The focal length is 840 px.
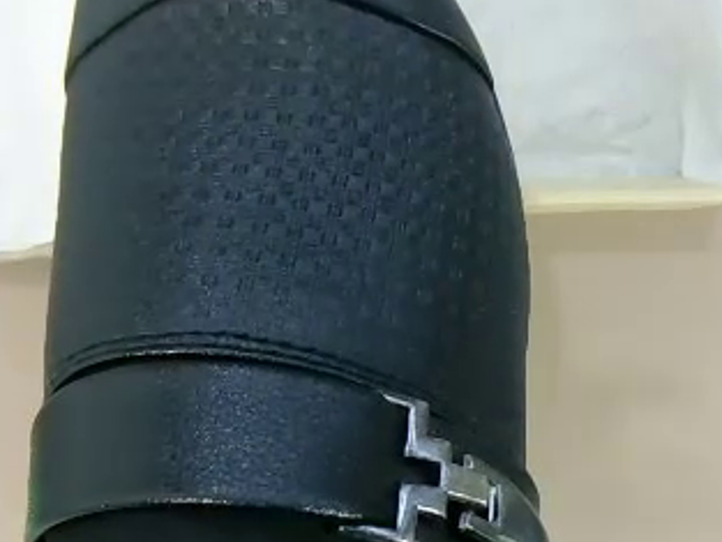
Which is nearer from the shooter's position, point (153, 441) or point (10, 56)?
point (153, 441)

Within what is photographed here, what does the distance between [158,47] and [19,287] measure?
1.142ft

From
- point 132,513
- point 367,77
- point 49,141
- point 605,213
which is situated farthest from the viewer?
point 605,213

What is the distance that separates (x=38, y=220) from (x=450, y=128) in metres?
0.254

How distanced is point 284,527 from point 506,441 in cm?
4.2

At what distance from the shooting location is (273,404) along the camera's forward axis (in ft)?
0.331

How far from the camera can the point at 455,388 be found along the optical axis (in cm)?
11.7

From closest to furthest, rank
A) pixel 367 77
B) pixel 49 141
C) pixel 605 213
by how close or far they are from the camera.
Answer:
1. pixel 367 77
2. pixel 49 141
3. pixel 605 213

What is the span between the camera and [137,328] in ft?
0.355

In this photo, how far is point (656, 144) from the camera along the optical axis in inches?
13.55

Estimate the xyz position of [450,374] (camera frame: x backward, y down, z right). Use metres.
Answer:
(-0.117, 0.015, 0.013)

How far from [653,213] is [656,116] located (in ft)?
0.178

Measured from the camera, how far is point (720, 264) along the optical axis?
381 millimetres

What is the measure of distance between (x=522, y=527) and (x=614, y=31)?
0.317 metres

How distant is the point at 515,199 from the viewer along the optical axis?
0.479ft

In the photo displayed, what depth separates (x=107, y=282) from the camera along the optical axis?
0.114 m

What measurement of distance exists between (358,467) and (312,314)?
2.1cm

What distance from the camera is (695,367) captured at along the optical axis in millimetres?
386

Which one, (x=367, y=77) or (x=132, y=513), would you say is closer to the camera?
(x=132, y=513)

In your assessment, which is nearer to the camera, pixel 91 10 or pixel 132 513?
pixel 132 513

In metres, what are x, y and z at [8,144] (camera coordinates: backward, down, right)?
(-0.361, -0.062, -0.162)

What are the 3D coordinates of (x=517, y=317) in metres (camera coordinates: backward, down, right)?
(-0.137, 0.007, 0.026)

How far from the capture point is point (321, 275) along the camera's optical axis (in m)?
0.112
